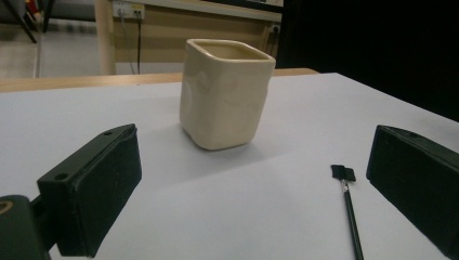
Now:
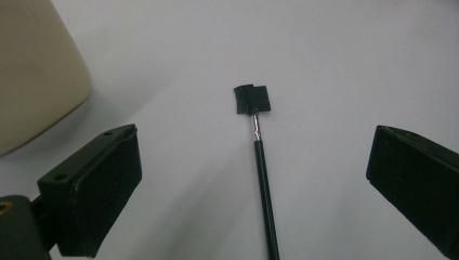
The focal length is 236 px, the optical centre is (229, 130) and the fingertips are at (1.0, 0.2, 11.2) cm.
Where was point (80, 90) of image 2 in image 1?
[249, 136]
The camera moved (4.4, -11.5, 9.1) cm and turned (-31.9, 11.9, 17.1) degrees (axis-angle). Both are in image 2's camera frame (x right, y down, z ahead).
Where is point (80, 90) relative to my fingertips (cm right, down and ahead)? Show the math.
Match in image 1: (249, 136)
Lens distortion: small
Without the rotation = (249, 136) rotated by (31.9, -11.9, -17.1) degrees = (177, -7)
Parallax in x = 177 - 80 = 97 px
Pixels from centre = 177 - 229 = -52 px
Depth = (focal length · move right - pixels from centre · move ahead) / parallax = (236 · 4.4 - (-52) · 9.1) / 97 = (1038.4 - (-473.2)) / 97 = 1511.6 / 97 = 15.6 cm
Right of the camera ≈ -10.0 cm
Down from the camera ≈ -2.7 cm
Offset = (right, down, depth) - fingertips = (-10.0, -2.7, 15.6) - (1.0, 0.2, 11.2) = (-11.0, -2.9, 4.4) cm
Between the fingers? no
